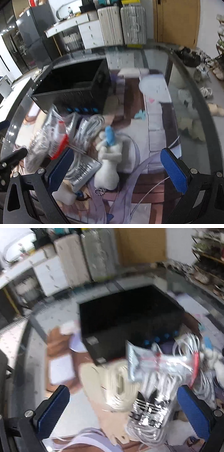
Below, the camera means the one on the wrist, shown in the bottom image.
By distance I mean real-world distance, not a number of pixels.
### How far off is pixel (19, 300) from pixel (108, 344)?
approximately 85.2 inches

### Can you estimate how far pixel (95, 393) is from pixel (193, 366)?
approximately 6.3 inches

### Give me the range from the camera to pixel (108, 344).
approximately 8.4 inches

### how far away is pixel (184, 418) from the camera in this shot
approximately 5.7 inches

### What's the depth of pixel (193, 366) in this frame?
approximately 5.6 inches

### Find the depth of pixel (88, 430).
approximately 6.4 inches

### How far away does pixel (130, 254) sit from the point where this was shot?
approximately 72.1 inches

### From the camera's point of view, which is nearer: pixel (19, 300) or pixel (95, 393)?
pixel (95, 393)

